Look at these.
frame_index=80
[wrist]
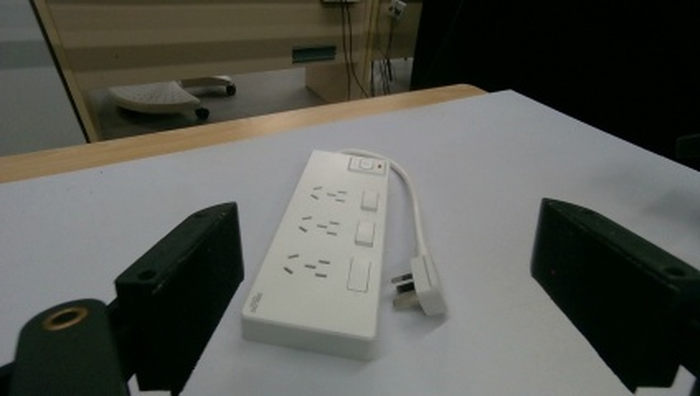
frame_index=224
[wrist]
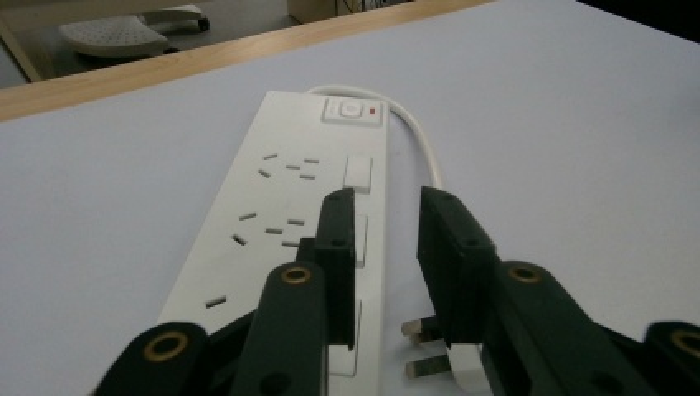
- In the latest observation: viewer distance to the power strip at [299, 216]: 6.8 inches
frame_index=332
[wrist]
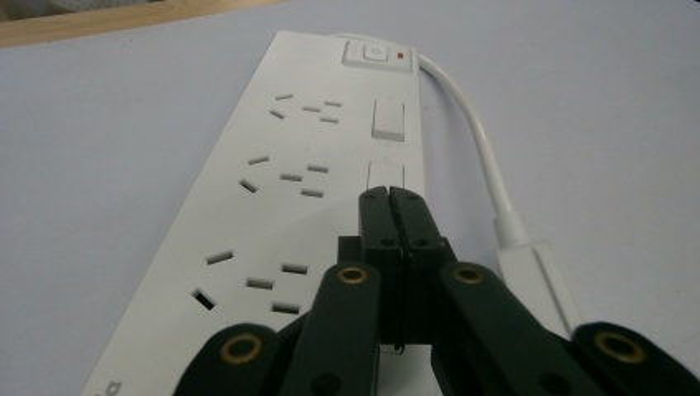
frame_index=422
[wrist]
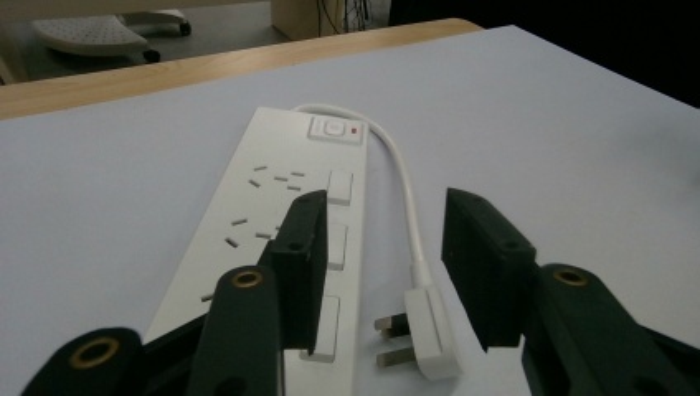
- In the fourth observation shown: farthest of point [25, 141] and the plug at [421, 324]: Point [25, 141]
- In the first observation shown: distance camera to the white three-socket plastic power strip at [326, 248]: 10.8 inches
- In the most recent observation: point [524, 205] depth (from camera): 10.4 inches
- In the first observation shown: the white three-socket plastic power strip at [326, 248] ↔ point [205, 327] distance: 7.6 inches
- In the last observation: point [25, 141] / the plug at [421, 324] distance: 11.4 inches
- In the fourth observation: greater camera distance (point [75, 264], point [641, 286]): Point [641, 286]
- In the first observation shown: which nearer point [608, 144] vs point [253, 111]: Point [608, 144]
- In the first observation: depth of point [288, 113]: 21.8 inches
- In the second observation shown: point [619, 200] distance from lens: 8.9 inches
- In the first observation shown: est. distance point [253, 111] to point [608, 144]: 64.5 inches
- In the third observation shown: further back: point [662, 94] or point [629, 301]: Point [662, 94]
